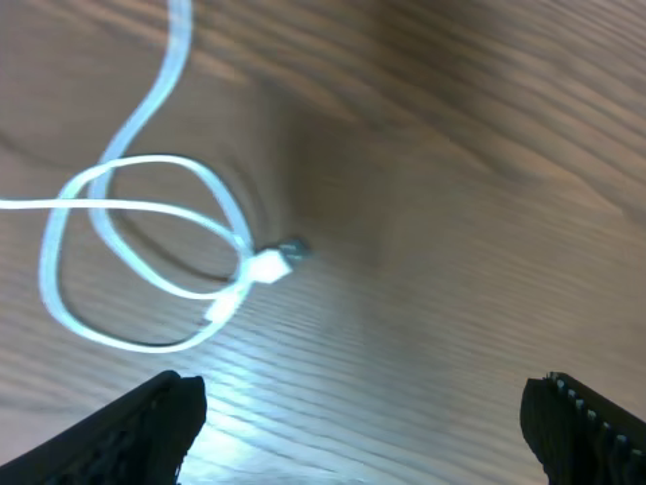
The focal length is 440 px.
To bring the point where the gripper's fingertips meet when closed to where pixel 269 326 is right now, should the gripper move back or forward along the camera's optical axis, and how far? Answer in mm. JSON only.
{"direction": "forward", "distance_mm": 136}

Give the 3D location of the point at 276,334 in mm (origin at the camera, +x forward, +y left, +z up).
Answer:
(231, 24, -48)

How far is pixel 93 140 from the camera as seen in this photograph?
0.226 meters

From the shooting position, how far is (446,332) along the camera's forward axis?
0.765 feet

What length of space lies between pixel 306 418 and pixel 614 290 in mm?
188

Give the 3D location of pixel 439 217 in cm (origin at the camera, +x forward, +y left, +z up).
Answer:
(23.1, -6.3, 1.3)

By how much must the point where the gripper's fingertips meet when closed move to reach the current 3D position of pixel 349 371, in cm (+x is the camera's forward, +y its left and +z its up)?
(13.7, -0.6, -3.4)

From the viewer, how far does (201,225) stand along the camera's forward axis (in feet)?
0.749

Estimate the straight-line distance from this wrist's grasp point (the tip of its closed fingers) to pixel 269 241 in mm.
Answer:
143

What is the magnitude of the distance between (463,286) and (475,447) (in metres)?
0.091

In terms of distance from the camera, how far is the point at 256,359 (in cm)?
23.1

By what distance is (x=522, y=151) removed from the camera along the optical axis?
0.232m

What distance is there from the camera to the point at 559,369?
235 mm

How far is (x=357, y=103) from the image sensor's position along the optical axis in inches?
9.01

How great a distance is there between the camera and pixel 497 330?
23.4cm

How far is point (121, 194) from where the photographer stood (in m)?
0.227

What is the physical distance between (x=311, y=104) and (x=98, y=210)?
0.118m

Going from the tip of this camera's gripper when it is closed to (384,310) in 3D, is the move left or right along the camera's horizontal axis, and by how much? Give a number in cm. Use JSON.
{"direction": "right", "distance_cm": 2.4}

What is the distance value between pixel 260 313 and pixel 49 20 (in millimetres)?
175

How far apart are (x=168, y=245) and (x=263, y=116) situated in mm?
81

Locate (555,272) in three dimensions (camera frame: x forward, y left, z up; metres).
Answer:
(0.234, -0.131, -0.017)

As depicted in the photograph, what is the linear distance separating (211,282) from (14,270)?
0.094 m
